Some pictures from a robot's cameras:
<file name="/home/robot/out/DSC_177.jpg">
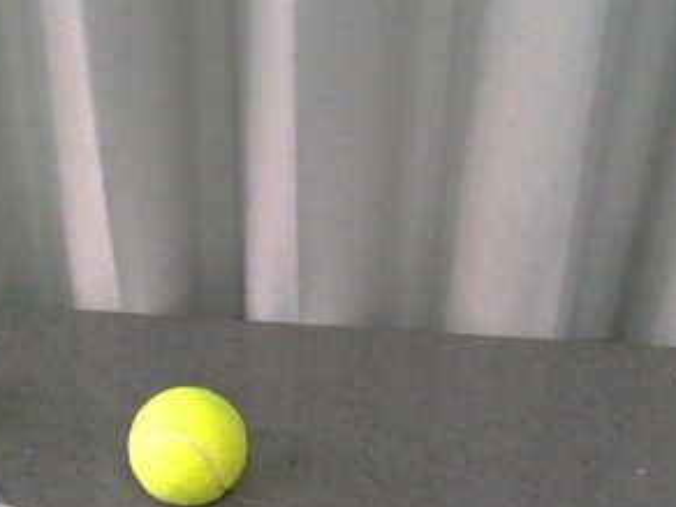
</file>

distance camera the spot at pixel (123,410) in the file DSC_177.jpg Approx. 60.6 cm.
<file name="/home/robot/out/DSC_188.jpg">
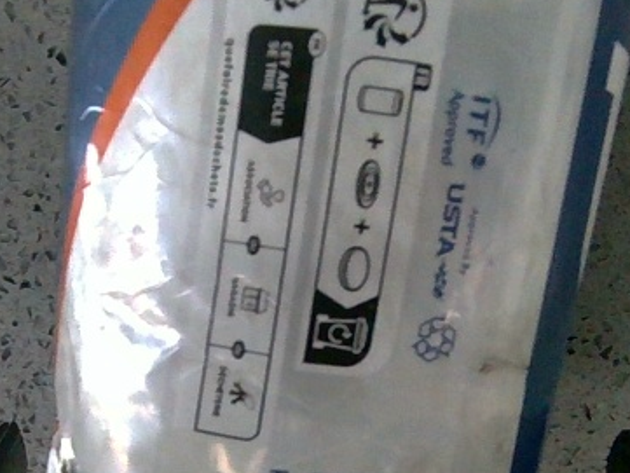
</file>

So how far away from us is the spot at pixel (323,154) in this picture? Approx. 6.8 cm.
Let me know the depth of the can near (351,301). Approx. 7.0 cm.
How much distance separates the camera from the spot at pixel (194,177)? Approx. 7.0 cm.
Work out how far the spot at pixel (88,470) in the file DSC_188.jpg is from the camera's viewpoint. Approx. 7.6 cm.
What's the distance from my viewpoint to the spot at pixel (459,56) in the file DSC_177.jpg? Approx. 65.7 cm.
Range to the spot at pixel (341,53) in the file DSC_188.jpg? Approx. 6.7 cm.
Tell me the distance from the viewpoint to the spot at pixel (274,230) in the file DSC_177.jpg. Approx. 70.0 cm.
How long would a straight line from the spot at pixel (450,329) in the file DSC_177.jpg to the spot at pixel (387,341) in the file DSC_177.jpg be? Approx. 6.5 cm.
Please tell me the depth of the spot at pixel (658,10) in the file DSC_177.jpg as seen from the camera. Approx. 65.0 cm.
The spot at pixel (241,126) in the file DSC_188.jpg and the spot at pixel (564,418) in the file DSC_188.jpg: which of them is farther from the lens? The spot at pixel (564,418) in the file DSC_188.jpg.
